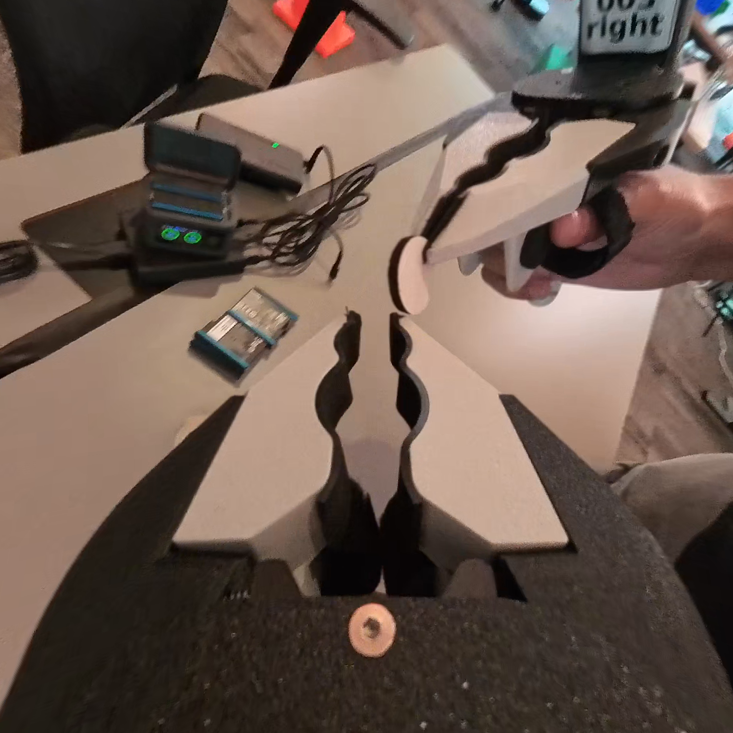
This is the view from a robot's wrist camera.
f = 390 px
camera-to-point x=361, y=166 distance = 22.8 in
point x=58, y=0 distance from viewpoint = 16.7 in
distance point x=58, y=0 to point x=107, y=724 = 25.7 in
point x=239, y=64 z-depth = 58.7 in
point x=110, y=281 distance from lens = 14.6 in
far object point x=532, y=241 vs point x=107, y=724 = point x=532, y=241
point x=526, y=433 distance from viewpoint = 3.3 in
